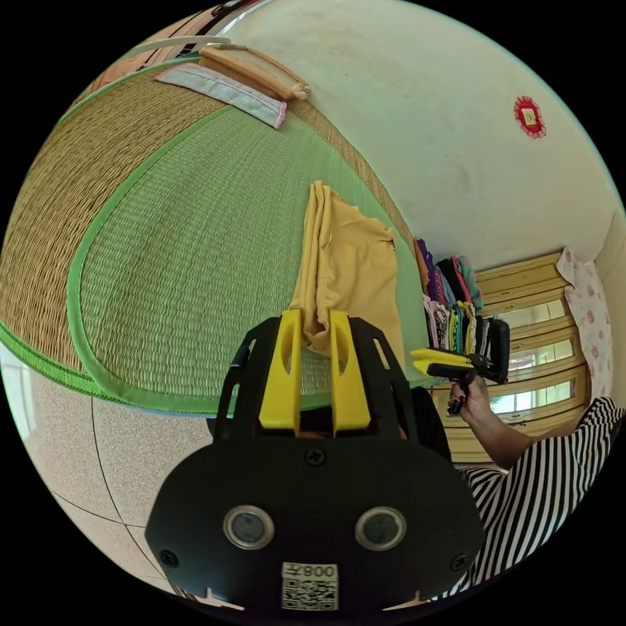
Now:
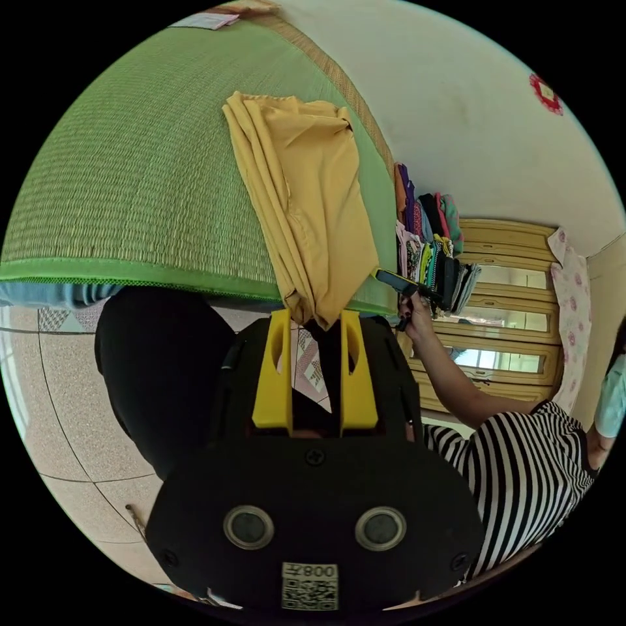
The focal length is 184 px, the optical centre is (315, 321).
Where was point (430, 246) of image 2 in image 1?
[454, 313]
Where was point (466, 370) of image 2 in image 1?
[503, 417]
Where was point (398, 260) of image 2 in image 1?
[429, 332]
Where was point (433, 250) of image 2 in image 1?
[458, 316]
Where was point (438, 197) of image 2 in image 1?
[454, 260]
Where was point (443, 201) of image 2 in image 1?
[459, 263]
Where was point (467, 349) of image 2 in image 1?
[503, 397]
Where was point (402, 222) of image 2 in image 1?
[428, 294]
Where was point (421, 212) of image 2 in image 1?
[441, 277]
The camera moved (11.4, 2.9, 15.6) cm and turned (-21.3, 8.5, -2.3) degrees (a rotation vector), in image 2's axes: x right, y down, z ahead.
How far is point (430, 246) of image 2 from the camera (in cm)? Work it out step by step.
Match in image 1: (454, 313)
Lens distortion: too large to triangulate
Depth by eye ≈ 99.2 cm
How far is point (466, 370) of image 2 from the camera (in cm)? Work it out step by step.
Match in image 1: (503, 417)
Lens distortion: too large to triangulate
Depth by eye ≈ 168.1 cm
